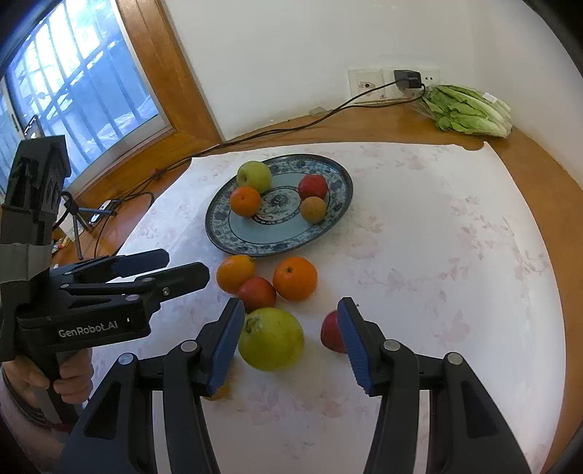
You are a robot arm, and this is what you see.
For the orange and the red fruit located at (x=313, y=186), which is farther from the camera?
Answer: red fruit
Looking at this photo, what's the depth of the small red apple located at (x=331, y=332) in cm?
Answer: 13.7
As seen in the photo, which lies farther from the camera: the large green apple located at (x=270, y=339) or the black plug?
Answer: black plug
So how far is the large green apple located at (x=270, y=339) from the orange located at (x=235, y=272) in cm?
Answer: 7.5
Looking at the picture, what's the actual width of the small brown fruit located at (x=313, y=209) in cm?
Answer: 2.7
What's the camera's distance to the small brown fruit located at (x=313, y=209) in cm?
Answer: 21.4
